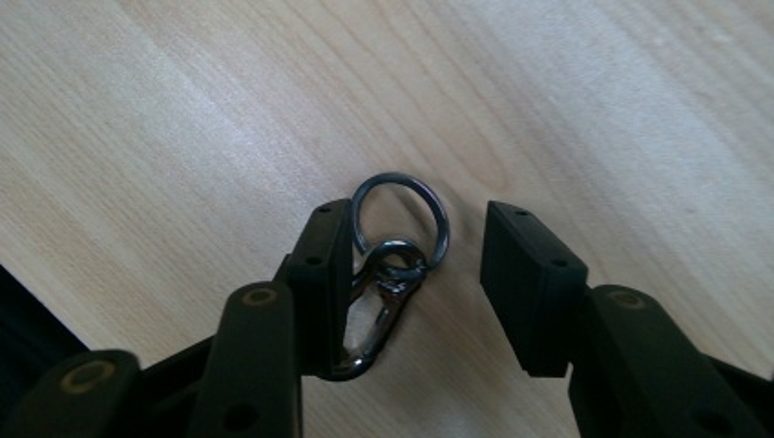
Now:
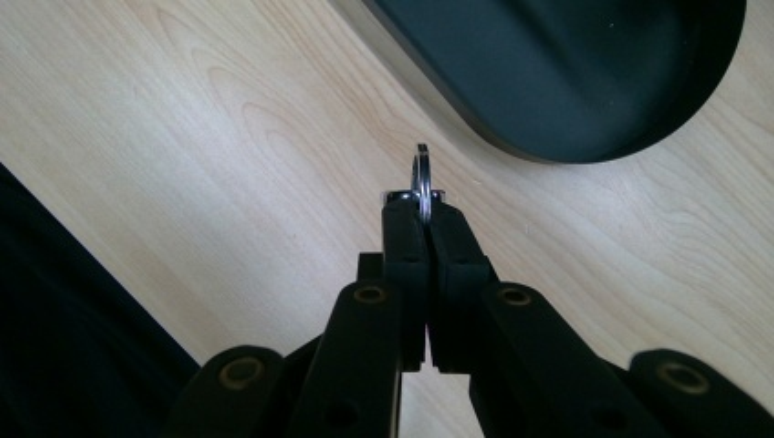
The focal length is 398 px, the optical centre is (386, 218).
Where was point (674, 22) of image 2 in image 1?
out of view
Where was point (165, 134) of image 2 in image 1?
out of view
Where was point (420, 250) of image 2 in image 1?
on the gripper
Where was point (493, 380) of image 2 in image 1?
on the gripper
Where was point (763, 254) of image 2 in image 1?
out of view
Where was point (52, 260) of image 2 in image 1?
out of view
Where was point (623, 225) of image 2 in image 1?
out of view
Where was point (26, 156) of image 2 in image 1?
out of view
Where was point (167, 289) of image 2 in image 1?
[76, 262]
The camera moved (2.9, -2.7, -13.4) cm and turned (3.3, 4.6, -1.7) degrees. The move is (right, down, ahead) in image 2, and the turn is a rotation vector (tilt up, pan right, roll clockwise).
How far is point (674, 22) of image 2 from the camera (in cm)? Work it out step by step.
In image 1: out of view, so can't triangulate
Depth ~ 22.3 cm
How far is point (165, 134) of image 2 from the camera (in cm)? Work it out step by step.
In image 1: out of view, so can't triangulate
Depth ~ 24.3 cm
